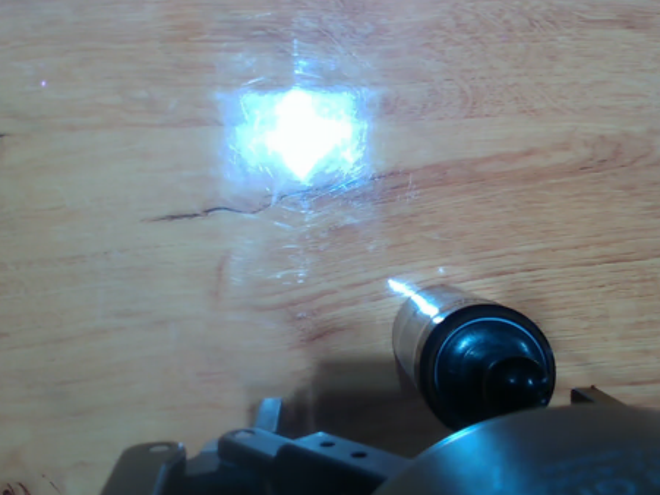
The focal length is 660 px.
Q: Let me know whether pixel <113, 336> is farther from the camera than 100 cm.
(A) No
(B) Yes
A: (A)
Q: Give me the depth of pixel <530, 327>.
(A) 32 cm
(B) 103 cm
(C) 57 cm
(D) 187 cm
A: (A)
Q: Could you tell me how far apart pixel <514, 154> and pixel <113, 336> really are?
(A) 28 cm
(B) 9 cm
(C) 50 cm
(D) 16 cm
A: (A)
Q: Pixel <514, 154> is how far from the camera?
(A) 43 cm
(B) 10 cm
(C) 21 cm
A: (A)
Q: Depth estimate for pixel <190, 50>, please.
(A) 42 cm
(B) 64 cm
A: (A)
